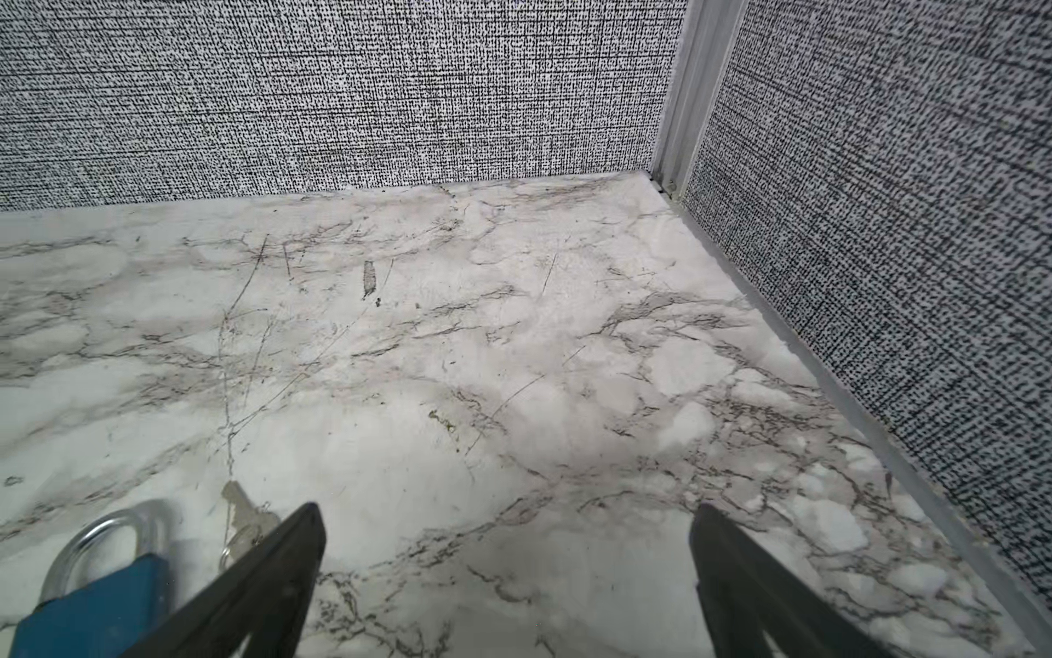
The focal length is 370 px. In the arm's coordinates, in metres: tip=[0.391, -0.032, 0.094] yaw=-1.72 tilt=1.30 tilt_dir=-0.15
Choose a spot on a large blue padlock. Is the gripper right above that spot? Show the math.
Large blue padlock: at (91, 593)
Going straight down, the gripper lands at: (507, 609)
Offset right in the picture ≈ -0.159 m
Offset up in the picture ≈ 0.003 m
Picture right, in the arm's axes = (cos(yaw), sin(yaw)) = (cos(-1.72), sin(-1.72)) = (-0.149, -0.989)
Picture up, in the arm's axes = (-sin(yaw), cos(yaw)) = (0.989, -0.149)
Move = offset right × picture right + offset up × picture up = -0.159 × (-0.149, -0.989) + 0.003 × (0.989, -0.149) = (0.027, 0.157) m
Goal = tip + move = (0.391, -0.032) + (0.027, 0.157) = (0.418, 0.125) m
Distance to move = √(0.027² + 0.157²) = 0.159 m
Lined up (within 0.02 m)? 0.159 ≥ 0.02, so no
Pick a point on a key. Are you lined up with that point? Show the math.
Key: at (244, 521)
Going straight down, the gripper lands at: (507, 609)
Offset right in the picture ≈ -0.123 m
Offset up in the picture ≈ 0.033 m
Picture right, in the arm's axes = (cos(yaw), sin(yaw)) = (cos(-1.72), sin(-1.72)) = (-0.149, -0.989)
Picture up, in the arm's axes = (-sin(yaw), cos(yaw)) = (0.989, -0.149)
Move = offset right × picture right + offset up × picture up = -0.123 × (-0.149, -0.989) + 0.033 × (0.989, -0.149) = (0.051, 0.117) m
Goal = tip + move = (0.391, -0.032) + (0.051, 0.117) = (0.442, 0.085) m
Distance to move = √(0.051² + 0.117²) = 0.128 m
Lined up (within 0.02 m)? 0.128 ≥ 0.02, so no
